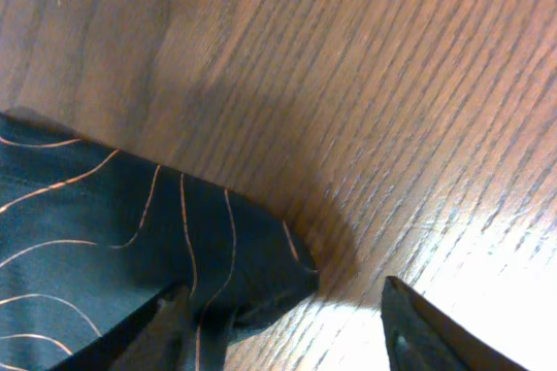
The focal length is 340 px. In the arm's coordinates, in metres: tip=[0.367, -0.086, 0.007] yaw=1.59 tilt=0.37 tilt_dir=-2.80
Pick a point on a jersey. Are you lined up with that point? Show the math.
Jersey: pixel (79, 257)
Where the gripper would land: (288, 287)
Offset right in the image ≈ -0.074 m
Offset up in the image ≈ 0.006 m
Image right, in the arm's axes = (cos(yaw), sin(yaw)) = (cos(1.59), sin(1.59)) = (-0.019, 1.000)
Image up, in the arm's axes = (-sin(yaw), cos(yaw)) = (-1.000, -0.019)
Move = offset right × image right + offset up × image up = -0.074 × (-0.019, 1.000) + 0.006 × (-1.000, -0.019) = (-0.005, -0.074) m
Goal = tip + move = (0.367, -0.086) + (-0.005, -0.074) = (0.362, -0.160) m
Distance to move = √((-0.005)² + (-0.074)²) = 0.074 m
Lined up (within 0.02 m)? 0.074 ≥ 0.02, so no
